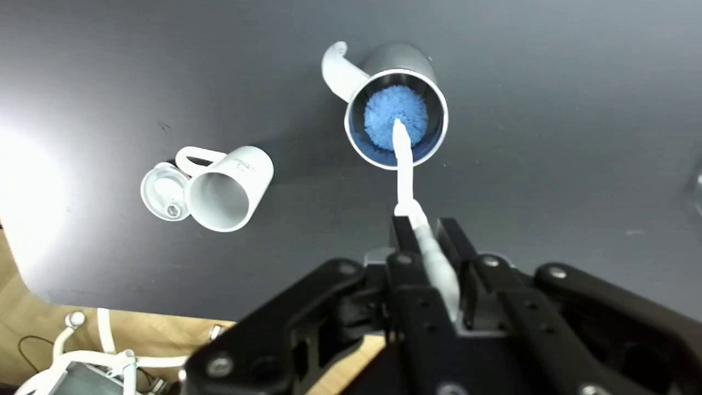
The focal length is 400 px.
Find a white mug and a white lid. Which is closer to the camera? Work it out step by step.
White mug: pixel (230, 198), depth: about 56.4 cm
White lid: pixel (164, 180), depth: about 62.1 cm
Comparison: 56.4 < 62.1
Closer: white mug
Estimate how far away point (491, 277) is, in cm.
11.9
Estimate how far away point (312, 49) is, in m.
0.531
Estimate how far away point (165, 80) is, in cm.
56.6
